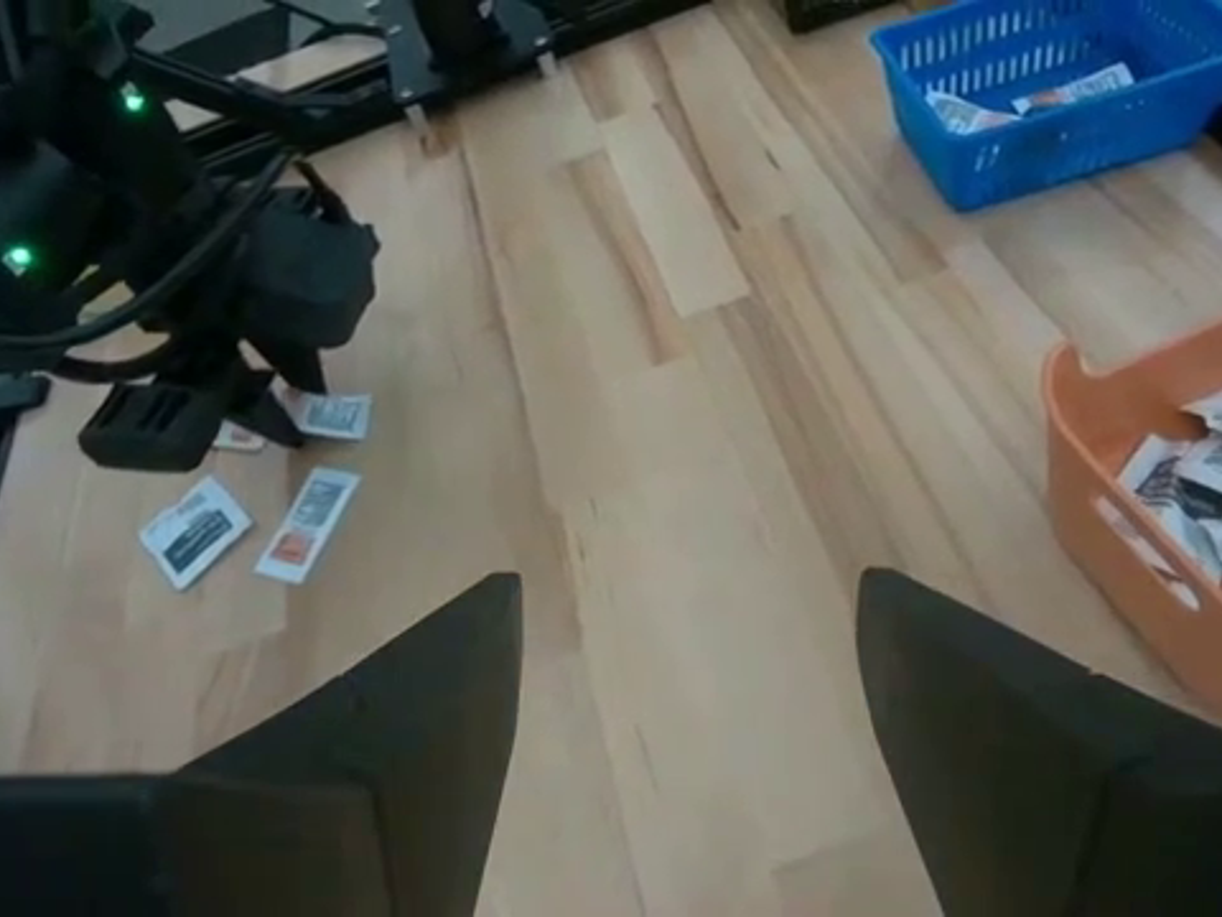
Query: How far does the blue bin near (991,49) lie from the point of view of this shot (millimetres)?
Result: 469 millimetres
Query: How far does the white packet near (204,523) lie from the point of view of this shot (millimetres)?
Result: 445 millimetres
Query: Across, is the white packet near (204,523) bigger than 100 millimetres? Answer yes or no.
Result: no
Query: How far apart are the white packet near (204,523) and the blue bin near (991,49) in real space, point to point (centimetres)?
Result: 51.6 centimetres
